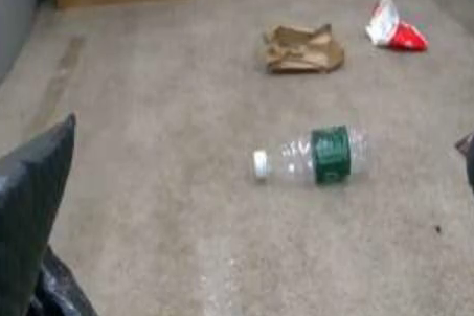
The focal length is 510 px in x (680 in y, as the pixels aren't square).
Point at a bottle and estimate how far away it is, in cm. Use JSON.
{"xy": [326, 156], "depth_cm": 79.5}
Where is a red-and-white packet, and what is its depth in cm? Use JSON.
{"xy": [393, 32], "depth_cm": 117.5}
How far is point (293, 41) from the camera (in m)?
1.105
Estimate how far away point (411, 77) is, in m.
1.075
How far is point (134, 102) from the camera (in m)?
1.072
